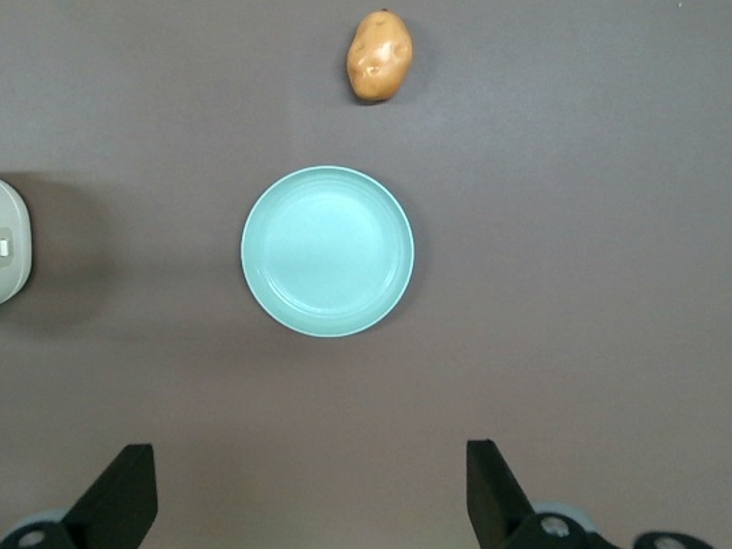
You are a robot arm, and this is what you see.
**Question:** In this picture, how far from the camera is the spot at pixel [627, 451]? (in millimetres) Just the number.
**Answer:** 675

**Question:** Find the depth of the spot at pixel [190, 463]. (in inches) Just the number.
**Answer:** 26.8

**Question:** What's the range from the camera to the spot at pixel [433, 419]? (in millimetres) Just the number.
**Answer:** 668

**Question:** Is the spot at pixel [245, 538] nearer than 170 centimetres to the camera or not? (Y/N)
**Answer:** Y.

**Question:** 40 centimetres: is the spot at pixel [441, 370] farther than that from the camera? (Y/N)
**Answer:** Y.

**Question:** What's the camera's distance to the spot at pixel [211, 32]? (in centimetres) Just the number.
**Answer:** 58.3

